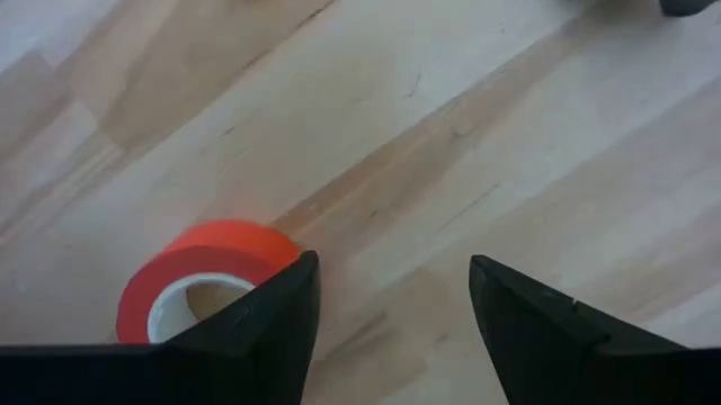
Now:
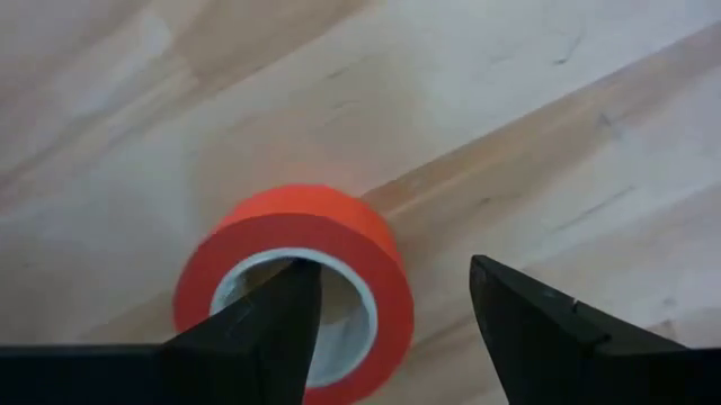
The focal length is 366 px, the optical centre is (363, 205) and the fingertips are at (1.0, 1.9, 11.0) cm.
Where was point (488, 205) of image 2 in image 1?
[377, 216]
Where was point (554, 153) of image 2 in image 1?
[423, 167]
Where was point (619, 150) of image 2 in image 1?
[477, 156]
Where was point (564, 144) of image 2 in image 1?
[429, 159]
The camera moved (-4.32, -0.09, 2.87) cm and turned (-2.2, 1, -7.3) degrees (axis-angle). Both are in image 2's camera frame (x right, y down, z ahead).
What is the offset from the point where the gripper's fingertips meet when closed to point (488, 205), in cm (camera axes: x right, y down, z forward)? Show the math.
Same point in image 1: (377, 216)
Lens distortion: small
Without the rotation = (377, 216) rotated by (2.2, -1, 7.3) degrees = (370, 203)
Disparity in x = 370 - 488 = -118 px
Pixels from centre = 370 - 363 = 7 px
Depth = (focal length · move right - pixels from centre · move ahead) / disparity = (366 · (-4.32) - 7 · 2.87) / (-118) = (-1581.12 - 20.09) / (-118) = -1601.21 / (-118) = 13.6 cm
Right of the camera = (x - centre x) · depth / focal length = (488 - 363) · 13.6 / 366 = 4.6 cm
Down from the camera = (y - centre y) · depth / focal length = (205 - 205) · 13.6 / 366 = 0.0 cm
From the fingertips = (right, down, depth) - fingertips = (4.6, 0.0, 13.6) - (1.0, 1.9, 11.0) = (3.6, -1.9, 2.6) cm
Between the fingers? no
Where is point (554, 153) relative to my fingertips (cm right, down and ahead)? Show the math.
Same point in image 1: (423, 167)
Lens distortion: small
Without the rotation = (423, 167) rotated by (2.2, -1, 7.3) degrees = (422, 160)
Disparity in x = 422 - 554 = -132 px
Pixels from centre = 422 - 363 = 59 px
Depth = (focal length · move right - pixels from centre · move ahead) / disparity = (366 · (-4.32) - 59 · 2.87) / (-132) = (-1581.12 - 169.33) / (-132) = -1750.45 / (-132) = 13.3 cm
Right of the camera = (x - centre x) · depth / focal length = (554 - 363) · 13.3 / 366 = 6.9 cm
Down from the camera = (y - centre y) · depth / focal length = (153 - 205) · 13.3 / 366 = -1.9 cm
From the fingertips = (right, down, depth) - fingertips = (6.9, -1.9, 13.3) - (1.0, 1.9, 11.0) = (5.9, -3.8, 2.3) cm
Between the fingers? no
